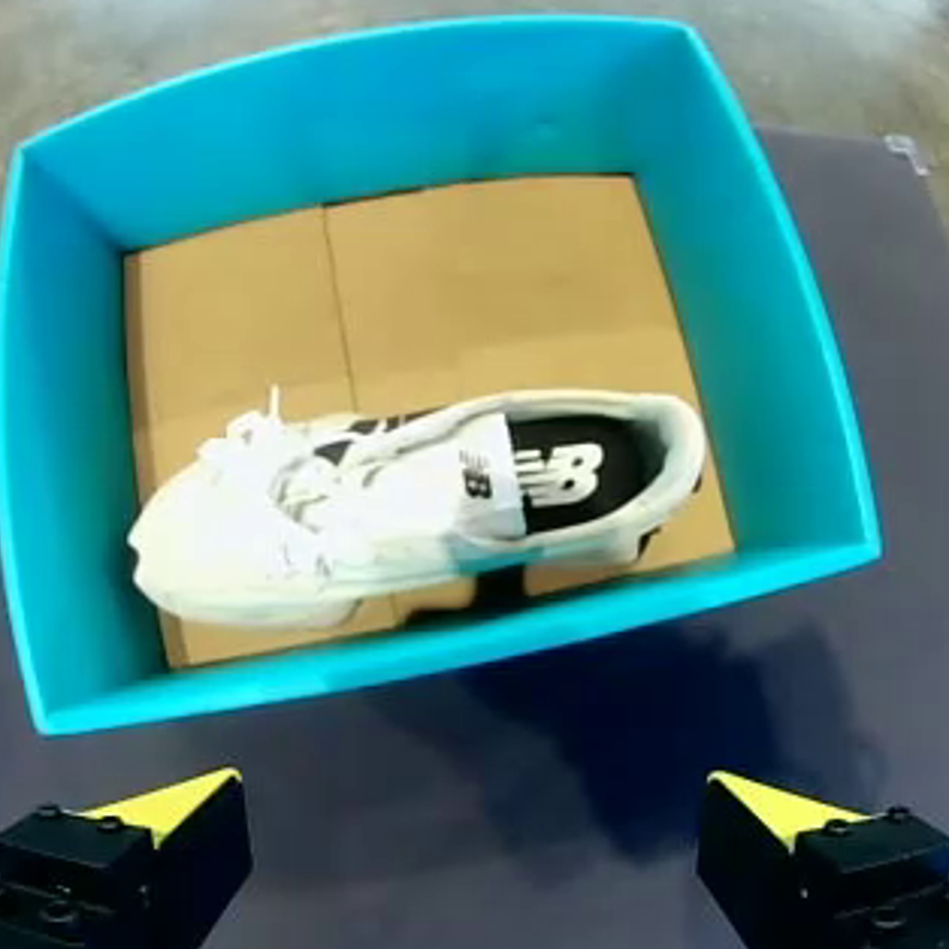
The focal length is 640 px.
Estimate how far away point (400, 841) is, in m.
0.360
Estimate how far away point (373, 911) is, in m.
0.358
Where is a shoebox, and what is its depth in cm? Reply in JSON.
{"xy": [430, 113], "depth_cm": 29.6}
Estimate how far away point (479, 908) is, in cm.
36.2
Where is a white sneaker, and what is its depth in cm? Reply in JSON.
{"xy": [297, 521], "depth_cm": 27.6}
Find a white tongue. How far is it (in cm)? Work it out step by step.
Pixel: (439, 488)
Opposite edges: (376, 500), (516, 473)
Apparent size = √((516 - 376)² + (500 - 473)²) = 143 px
True size ≈ 6.0 cm
Distance from the camera = focal length · true size / apparent size = 640 · 6.0 / 143 = 26.9 cm
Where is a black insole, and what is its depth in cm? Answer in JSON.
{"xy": [578, 460], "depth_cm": 32.0}
